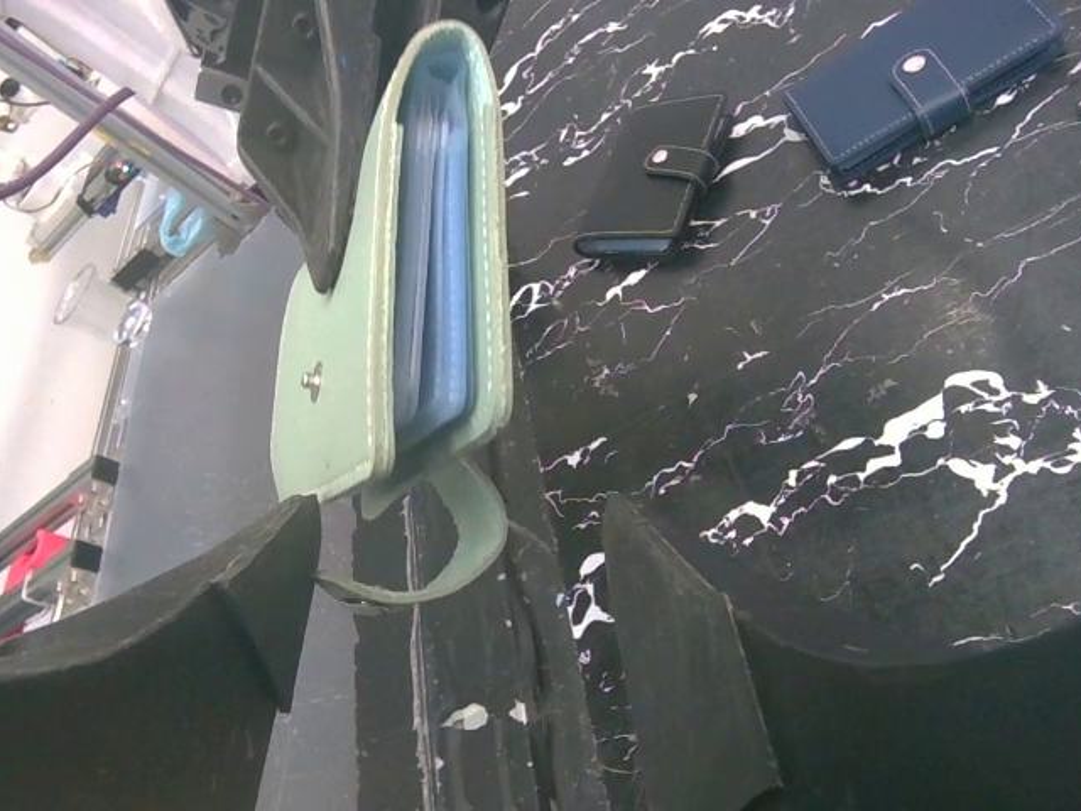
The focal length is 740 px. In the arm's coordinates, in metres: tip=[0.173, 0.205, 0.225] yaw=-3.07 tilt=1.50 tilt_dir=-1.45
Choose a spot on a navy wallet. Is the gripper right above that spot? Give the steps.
Navy wallet: at (934, 63)
Spot straight below the gripper: (461, 506)
Error right in the image: about 0.148 m
Error up in the image: about 0.261 m
Image right, in the arm's axes = (cos(yaw), sin(yaw)) = (cos(-3.07), sin(-3.07)) = (-0.997, -0.072)
Image up, in the arm's axes = (-sin(yaw), cos(yaw)) = (0.072, -0.997)
Move = error right * image right + error up * image up = 0.148 * (-0.997, -0.072) + 0.261 * (0.072, -0.997) = (-0.129, -0.271) m
Target = tip + move = (0.173, 0.205) + (-0.129, -0.271) = (0.044, -0.066) m
Length of the move = sqrt((-0.129)^2 + (-0.271)^2) = 0.300 m
Lined up (within 0.02 m)? 0.300 >= 0.02, so no
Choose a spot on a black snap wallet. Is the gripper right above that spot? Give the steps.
Black snap wallet: at (666, 151)
Spot straight below the gripper: (461, 506)
Error right in the image: about 0.016 m
Error up in the image: about 0.309 m
Image right, in the arm's axes = (cos(yaw), sin(yaw)) = (cos(-3.07), sin(-3.07)) = (-0.997, -0.072)
Image up, in the arm's axes = (-sin(yaw), cos(yaw)) = (0.072, -0.997)
Move = error right * image right + error up * image up = 0.016 * (-0.997, -0.072) + 0.309 * (0.072, -0.997) = (0.006, -0.309) m
Target = tip + move = (0.173, 0.205) + (0.006, -0.309) = (0.179, -0.104) m
Length of the move = sqrt(0.006^2 + (-0.309)^2) = 0.309 m
Lined up (within 0.02 m)? 0.309 >= 0.02, so no
